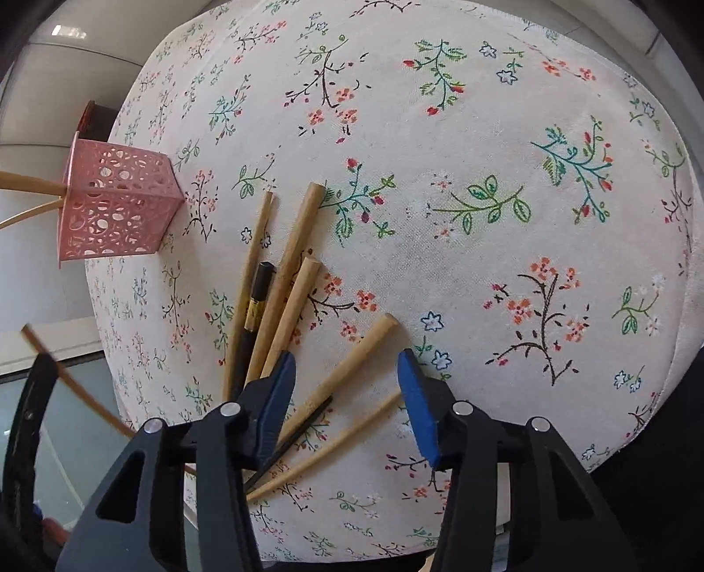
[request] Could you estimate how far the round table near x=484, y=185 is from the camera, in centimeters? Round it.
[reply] The camera is 10 cm from the round table near x=484, y=185.
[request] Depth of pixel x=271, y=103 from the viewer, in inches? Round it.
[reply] Its depth is about 5 in.
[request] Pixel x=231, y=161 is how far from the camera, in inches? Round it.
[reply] 6 in from the camera.
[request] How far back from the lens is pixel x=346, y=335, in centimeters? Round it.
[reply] Roughly 13 cm from the viewpoint.
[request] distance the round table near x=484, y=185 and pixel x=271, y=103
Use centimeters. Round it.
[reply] Somewhere around 14 cm.
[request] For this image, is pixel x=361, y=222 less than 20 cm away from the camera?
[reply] yes
